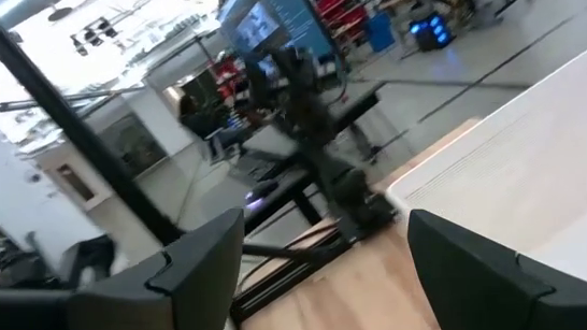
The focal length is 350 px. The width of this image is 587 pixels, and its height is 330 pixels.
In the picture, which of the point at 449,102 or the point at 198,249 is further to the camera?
the point at 449,102

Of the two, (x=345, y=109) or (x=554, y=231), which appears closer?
(x=554, y=231)

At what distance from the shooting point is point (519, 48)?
128.60 inches

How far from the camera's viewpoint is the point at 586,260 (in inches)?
17.89

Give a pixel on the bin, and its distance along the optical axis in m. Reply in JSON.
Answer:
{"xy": [552, 184], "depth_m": 0.492}

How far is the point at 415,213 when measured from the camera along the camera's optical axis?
10.3 centimetres

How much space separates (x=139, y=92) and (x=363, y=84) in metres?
4.79

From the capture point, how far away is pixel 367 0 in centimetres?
547.2

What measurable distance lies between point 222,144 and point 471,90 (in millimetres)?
3303

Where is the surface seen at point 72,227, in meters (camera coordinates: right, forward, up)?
(-2.679, 4.207, -0.756)

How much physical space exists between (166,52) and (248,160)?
4302mm

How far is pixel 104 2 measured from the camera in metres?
4.57

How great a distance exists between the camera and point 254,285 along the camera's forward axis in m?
0.84

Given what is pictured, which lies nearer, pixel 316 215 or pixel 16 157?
pixel 316 215

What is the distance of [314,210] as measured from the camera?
1.74m

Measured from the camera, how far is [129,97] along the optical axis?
17.253ft

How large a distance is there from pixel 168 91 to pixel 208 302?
5.70m

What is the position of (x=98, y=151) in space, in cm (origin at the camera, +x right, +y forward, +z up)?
(-35.7, 63.6, 2.6)
